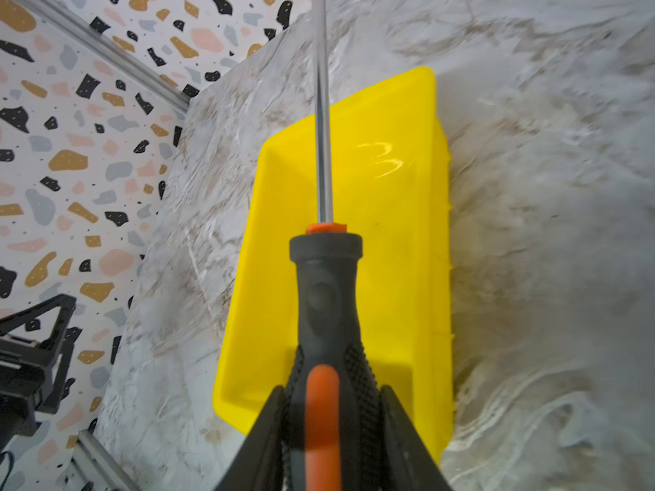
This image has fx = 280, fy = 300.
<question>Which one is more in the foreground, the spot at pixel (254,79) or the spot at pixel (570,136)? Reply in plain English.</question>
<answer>The spot at pixel (570,136) is nearer.</answer>
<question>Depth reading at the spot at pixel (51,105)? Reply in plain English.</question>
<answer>54.7 cm, roughly.</answer>
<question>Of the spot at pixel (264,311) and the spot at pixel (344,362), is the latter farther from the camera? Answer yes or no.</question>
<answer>no</answer>
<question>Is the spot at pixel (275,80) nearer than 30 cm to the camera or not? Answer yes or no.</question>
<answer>no</answer>
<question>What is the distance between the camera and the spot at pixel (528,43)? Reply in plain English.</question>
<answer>That's 22.4 cm.</answer>
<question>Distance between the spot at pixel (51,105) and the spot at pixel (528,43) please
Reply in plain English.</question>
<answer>About 78.4 cm.</answer>
